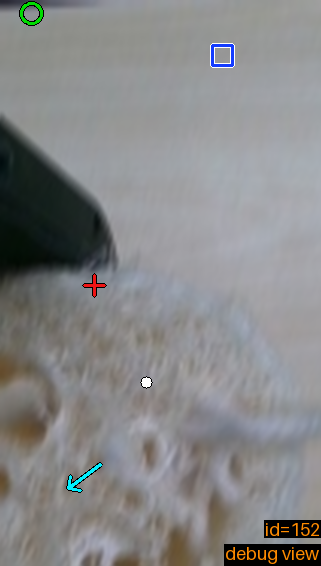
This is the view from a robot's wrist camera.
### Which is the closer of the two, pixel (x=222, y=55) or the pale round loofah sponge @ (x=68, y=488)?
pale round loofah sponge @ (x=68, y=488)

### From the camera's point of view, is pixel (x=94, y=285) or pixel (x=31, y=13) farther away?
pixel (x=31, y=13)

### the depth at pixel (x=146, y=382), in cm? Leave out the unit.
6.8

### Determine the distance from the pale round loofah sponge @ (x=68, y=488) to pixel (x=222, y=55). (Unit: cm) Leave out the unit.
17.3

